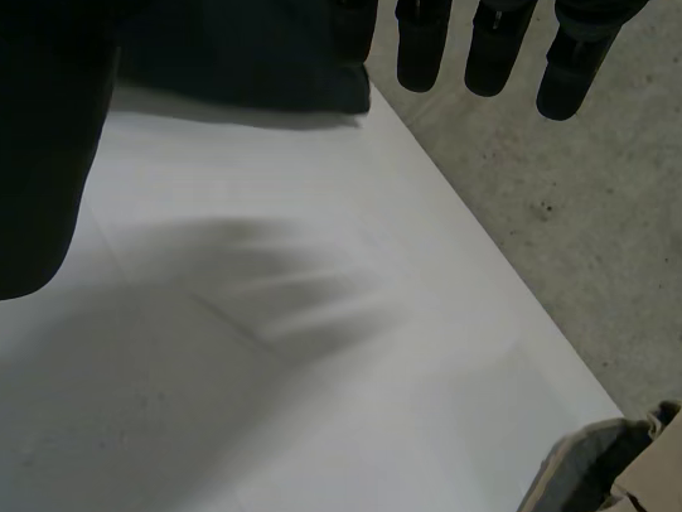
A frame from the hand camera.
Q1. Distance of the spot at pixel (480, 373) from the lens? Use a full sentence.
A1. Measured from the camera, the spot at pixel (480, 373) is 33.8 centimeters away.

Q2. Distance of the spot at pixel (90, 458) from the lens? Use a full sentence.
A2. Measured from the camera, the spot at pixel (90, 458) is 12.6 centimeters away.

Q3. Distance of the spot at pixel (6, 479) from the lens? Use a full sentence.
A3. Measured from the camera, the spot at pixel (6, 479) is 11.1 centimeters away.

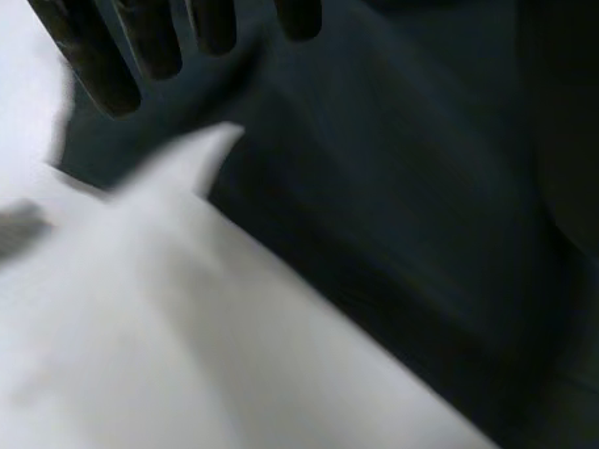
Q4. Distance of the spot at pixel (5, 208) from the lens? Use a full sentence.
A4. Measured from the camera, the spot at pixel (5, 208) is 32.3 centimeters away.

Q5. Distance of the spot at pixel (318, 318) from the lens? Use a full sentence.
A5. Measured from the camera, the spot at pixel (318, 318) is 23.1 centimeters away.

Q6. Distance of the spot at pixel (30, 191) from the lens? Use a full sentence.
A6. Measured from the camera, the spot at pixel (30, 191) is 32.5 centimeters away.

